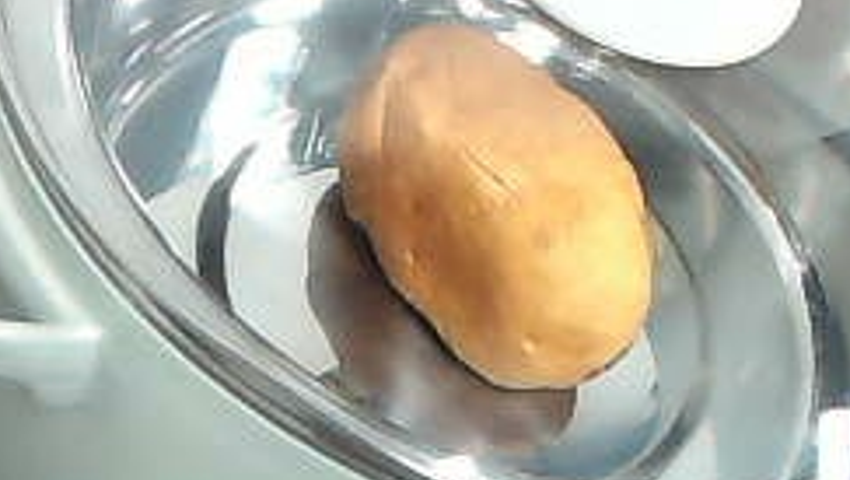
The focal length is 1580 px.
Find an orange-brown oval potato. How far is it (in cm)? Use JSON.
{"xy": [491, 194], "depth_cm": 35.4}
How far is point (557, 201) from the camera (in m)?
0.355
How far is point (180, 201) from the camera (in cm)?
38.8
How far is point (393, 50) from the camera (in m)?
0.372
